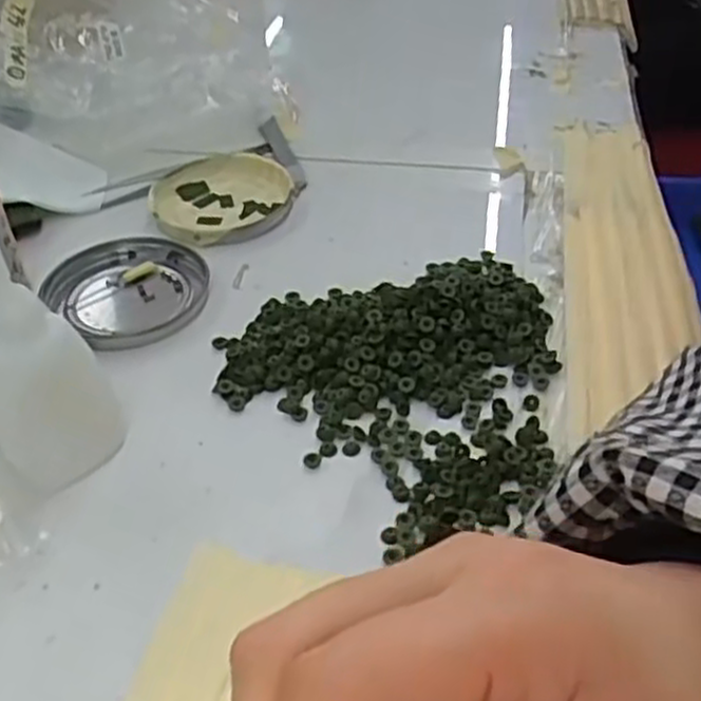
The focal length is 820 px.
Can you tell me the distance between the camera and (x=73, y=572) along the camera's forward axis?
297 mm

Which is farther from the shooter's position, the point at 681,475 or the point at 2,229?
the point at 2,229

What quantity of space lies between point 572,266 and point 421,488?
0.536 feet

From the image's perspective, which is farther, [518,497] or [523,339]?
[523,339]

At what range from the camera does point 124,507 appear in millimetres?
317

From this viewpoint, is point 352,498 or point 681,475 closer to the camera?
point 681,475

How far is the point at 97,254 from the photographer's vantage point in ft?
1.441

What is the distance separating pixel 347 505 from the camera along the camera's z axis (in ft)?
1.028

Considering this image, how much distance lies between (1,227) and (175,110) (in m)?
0.177

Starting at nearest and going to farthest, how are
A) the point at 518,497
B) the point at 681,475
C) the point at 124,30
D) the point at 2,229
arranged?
the point at 681,475 → the point at 518,497 → the point at 2,229 → the point at 124,30

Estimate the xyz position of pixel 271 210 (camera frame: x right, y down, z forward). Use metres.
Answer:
(-0.045, -0.081, 0.477)

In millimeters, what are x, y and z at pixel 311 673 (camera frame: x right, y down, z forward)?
(-6, 53, 139)

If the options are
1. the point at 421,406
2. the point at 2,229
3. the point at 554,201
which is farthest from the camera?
the point at 554,201

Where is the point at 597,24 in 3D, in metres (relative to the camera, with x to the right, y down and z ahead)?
(0.204, -0.270, 0.666)

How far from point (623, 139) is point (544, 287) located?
6.86 inches

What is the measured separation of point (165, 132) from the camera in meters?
0.526

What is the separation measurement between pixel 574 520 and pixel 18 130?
41.6 centimetres

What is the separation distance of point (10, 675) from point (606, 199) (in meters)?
0.368

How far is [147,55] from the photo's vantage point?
545mm

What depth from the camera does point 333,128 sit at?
106.4cm

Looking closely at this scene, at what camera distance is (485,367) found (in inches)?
14.31

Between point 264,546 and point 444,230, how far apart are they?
0.827 feet

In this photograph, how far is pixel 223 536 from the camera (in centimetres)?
30.7
